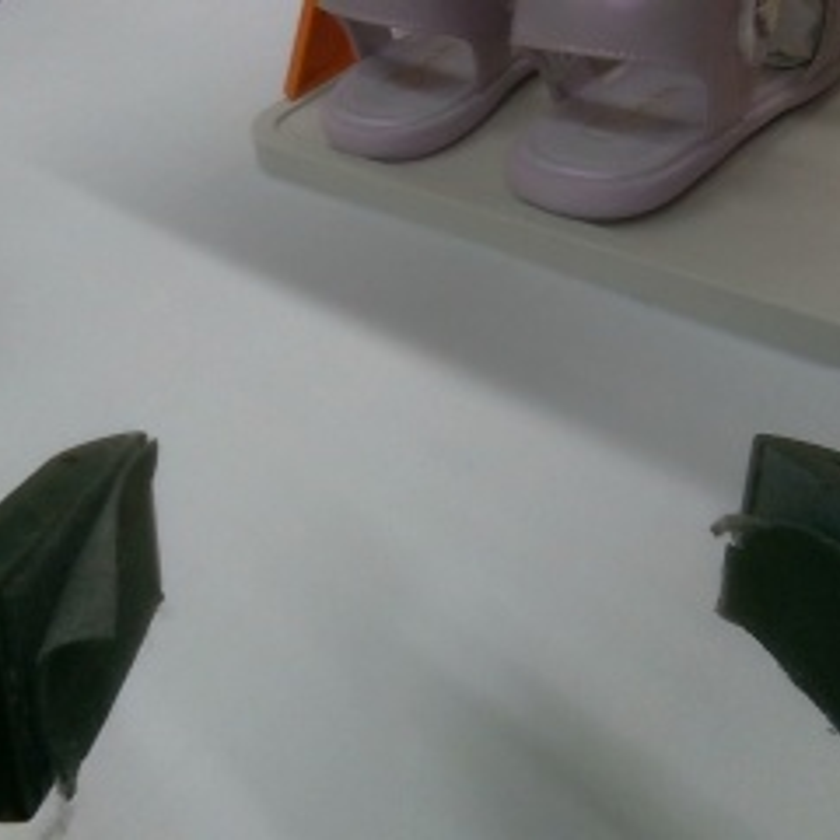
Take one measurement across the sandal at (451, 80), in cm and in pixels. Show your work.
Real span ≈ 6.7 cm
Edges: (341, 80), (523, 80)
Apparent span = 523 − 341 = 182 px
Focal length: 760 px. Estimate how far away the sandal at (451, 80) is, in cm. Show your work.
Distance from the camera = focal length × real span ÷ apparent span = 760 × 6.7 ÷ 182 = 28.0 cm
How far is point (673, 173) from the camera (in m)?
0.21
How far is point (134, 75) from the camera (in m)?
0.37
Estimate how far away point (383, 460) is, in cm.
18.6
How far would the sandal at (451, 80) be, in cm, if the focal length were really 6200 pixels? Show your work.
Distance from the camera = focal length × real span ÷ apparent span = 6200 × 6.7 ÷ 182 = 228.2 cm
